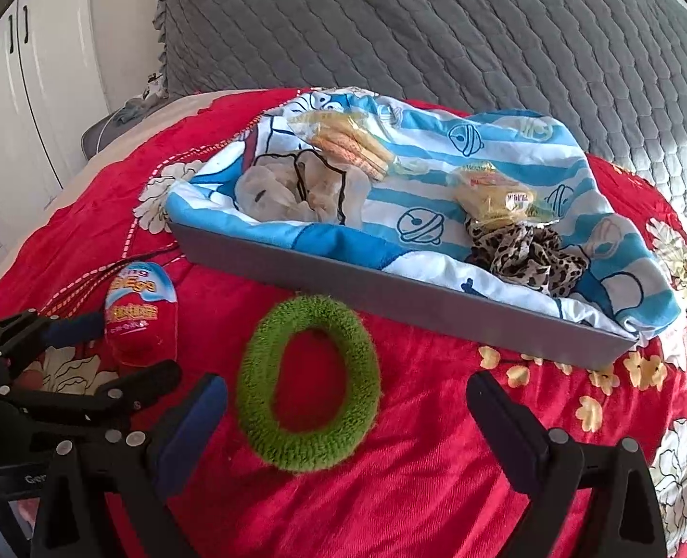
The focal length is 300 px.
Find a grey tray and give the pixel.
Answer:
(400,290)

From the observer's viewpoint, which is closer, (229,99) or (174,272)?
(174,272)

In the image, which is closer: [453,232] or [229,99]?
[453,232]

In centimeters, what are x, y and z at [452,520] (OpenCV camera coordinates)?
(4.6, 10.2, 8.8)

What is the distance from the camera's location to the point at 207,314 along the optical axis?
166mm

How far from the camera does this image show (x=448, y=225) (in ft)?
0.657

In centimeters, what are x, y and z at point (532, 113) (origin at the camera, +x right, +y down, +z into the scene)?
(19.3, -17.3, 22.2)

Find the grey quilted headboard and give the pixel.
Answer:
(448, 26)

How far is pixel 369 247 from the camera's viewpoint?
13.8cm

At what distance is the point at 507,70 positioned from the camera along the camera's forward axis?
0.352 meters

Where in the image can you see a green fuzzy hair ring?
(309, 386)

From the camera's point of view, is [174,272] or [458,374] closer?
[458,374]

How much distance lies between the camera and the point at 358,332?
13.6cm

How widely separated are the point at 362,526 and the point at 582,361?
0.478ft

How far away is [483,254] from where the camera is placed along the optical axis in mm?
162

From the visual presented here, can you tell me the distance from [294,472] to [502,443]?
8.4cm

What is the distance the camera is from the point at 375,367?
0.412 feet

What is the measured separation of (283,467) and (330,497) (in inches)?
0.94

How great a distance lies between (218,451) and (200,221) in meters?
0.123

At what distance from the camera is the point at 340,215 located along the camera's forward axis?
0.166m
